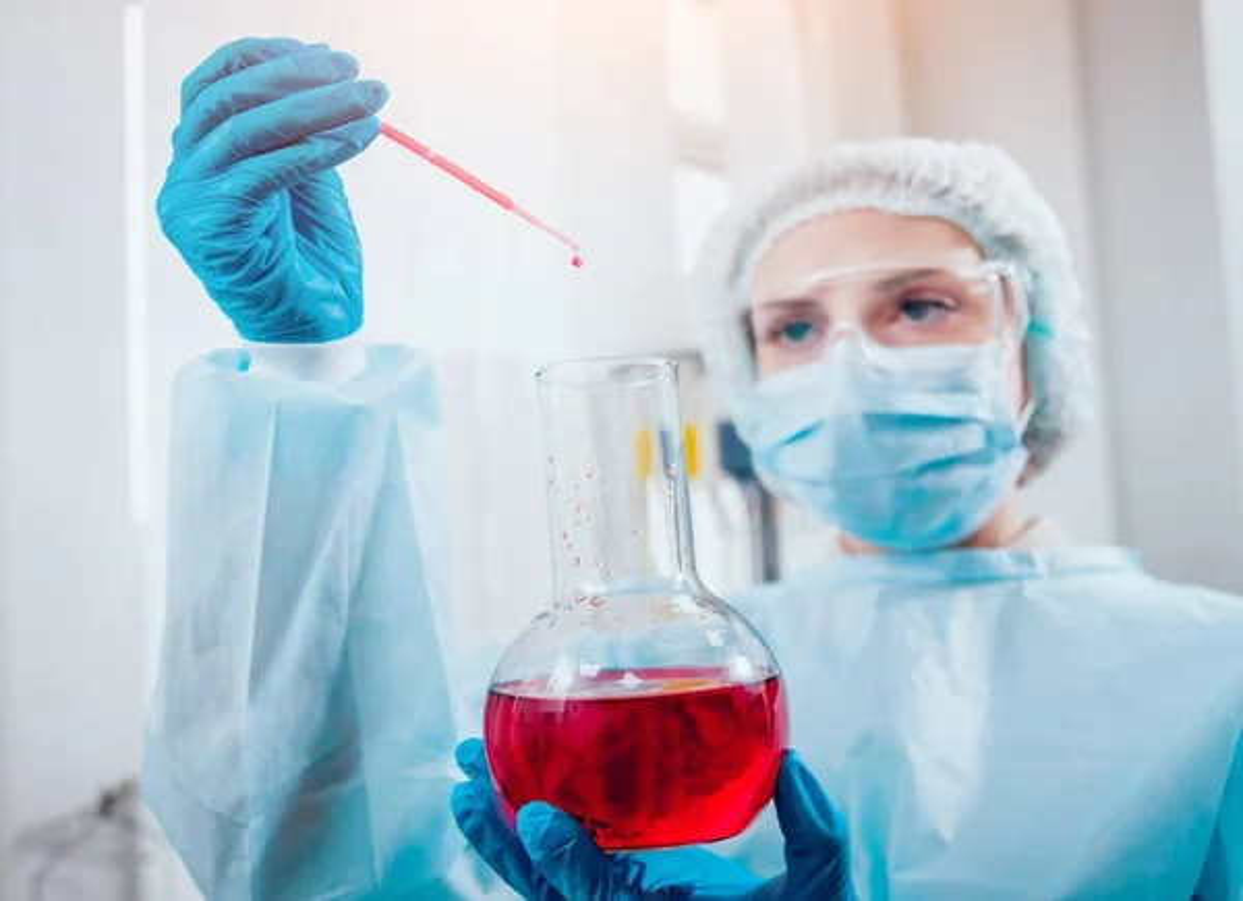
The 3D distance between the surgical face mask near (x=891, y=440) and the blue latex glove near (x=272, y=187) comes to 12.9in.
The pipette sits 29.2in from the camera.
The z-distance from the camera to the safety goggles is 33.2in.
Of the blue latex glove near (x=272, y=187) and the surgical face mask, the one sitting further away is the surgical face mask.
